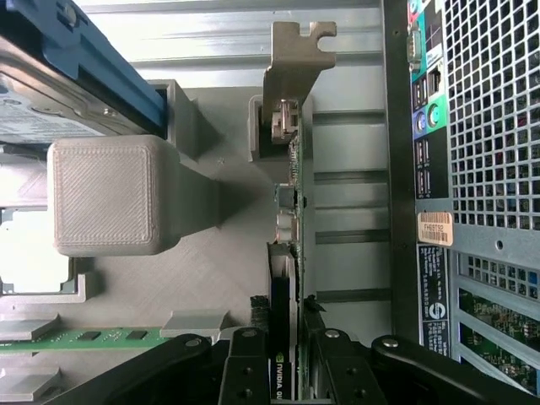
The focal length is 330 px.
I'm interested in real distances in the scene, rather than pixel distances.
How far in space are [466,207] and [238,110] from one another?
0.15 metres

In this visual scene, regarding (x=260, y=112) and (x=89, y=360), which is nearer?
(x=260, y=112)

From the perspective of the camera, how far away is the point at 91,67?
10.9cm

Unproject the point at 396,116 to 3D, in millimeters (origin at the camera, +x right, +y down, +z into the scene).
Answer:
(80, -57, 207)

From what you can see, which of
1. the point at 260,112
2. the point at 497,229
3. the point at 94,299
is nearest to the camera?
the point at 497,229

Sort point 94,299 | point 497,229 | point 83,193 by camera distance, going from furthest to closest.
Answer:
point 94,299
point 497,229
point 83,193

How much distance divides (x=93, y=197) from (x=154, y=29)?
0.19m

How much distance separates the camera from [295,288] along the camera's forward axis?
0.454 feet

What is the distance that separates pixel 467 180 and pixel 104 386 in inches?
6.38

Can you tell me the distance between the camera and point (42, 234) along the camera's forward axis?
0.20 m

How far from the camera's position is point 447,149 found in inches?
6.71

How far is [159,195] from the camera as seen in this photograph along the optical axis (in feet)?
0.27

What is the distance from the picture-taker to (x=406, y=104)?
206mm

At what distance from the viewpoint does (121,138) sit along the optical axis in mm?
80

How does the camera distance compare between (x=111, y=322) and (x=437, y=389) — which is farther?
(x=111, y=322)

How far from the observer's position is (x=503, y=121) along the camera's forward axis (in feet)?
0.42

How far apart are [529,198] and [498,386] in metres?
0.07

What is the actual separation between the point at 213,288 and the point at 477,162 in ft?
0.55

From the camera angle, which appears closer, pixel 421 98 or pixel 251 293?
pixel 421 98

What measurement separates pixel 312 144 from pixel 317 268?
83mm

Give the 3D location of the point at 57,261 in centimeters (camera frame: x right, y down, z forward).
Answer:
(-12.8, 3.4, 20.0)

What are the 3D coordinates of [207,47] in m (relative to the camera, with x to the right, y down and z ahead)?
(-0.042, -0.108, 0.225)

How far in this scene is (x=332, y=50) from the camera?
0.736ft
